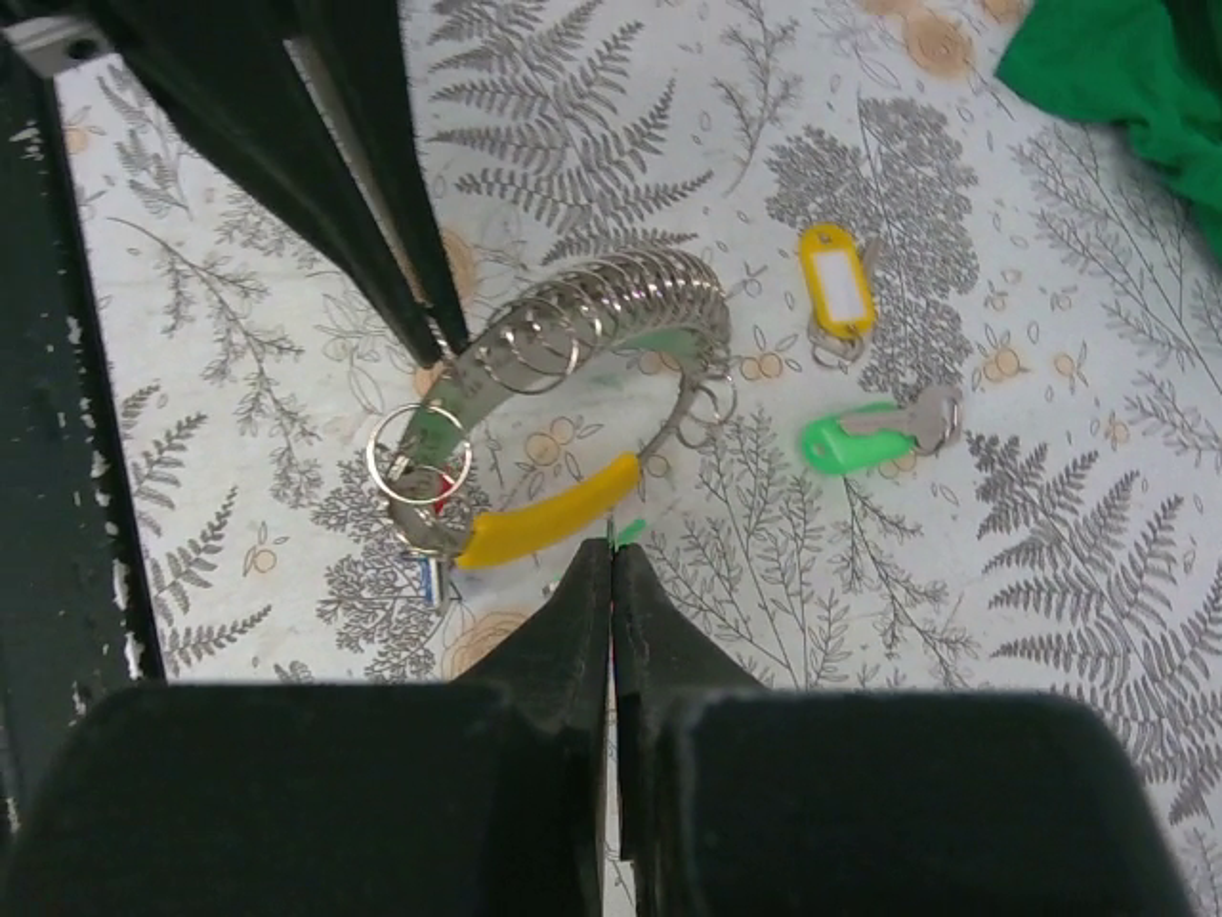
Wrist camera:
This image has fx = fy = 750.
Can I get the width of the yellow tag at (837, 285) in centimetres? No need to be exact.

2 cm

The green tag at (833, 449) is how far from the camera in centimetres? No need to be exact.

26 cm

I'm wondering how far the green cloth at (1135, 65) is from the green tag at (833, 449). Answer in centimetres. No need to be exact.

21 cm

